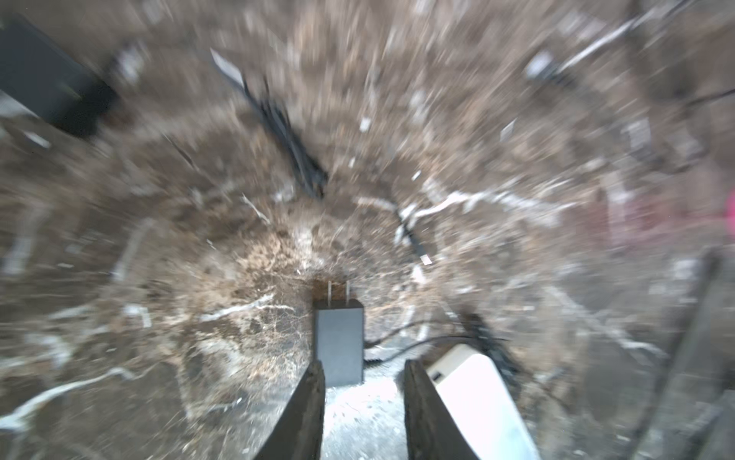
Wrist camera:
What's the camera's distance to the spot at column 240, row 431 (mm)? Tell me briefly.
Answer:
The depth is 176 millimeters.
How much is the distance from the spot at column 373, row 87 to the spot at column 240, row 431 (mm)? Tell me briefly.
Answer:
I'd say 255 millimeters.
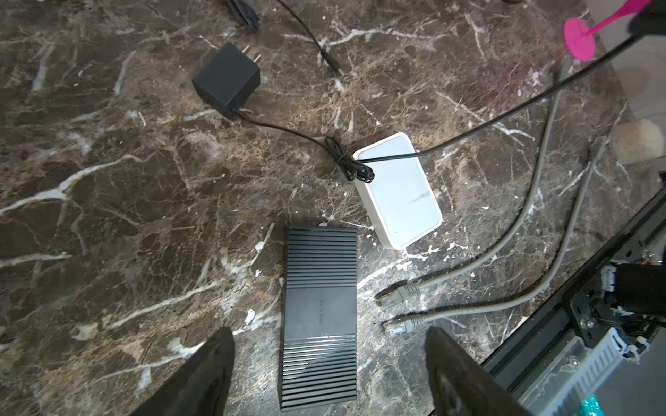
What's the camera's distance to the spot at column 164, row 63 (mm)? Tell me briefly.
Answer:
The depth is 215 millimeters.
How much is the distance from the spot at column 302, row 212 to the spot at column 211, row 254 (mm)? Tell me briefly.
Answer:
I'd say 90 millimeters.
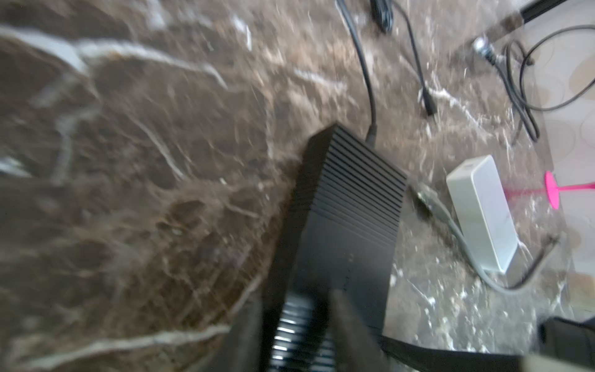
What's the camera's distance to the spot at column 487, row 21 (mm)? Tell me briefly.
Answer:
The depth is 368 millimeters.
How much is the distance from the spot at column 340, row 83 to the spot at column 430, row 203 (mm)? Tell me briefly.
Answer:
I'd say 134 millimeters.
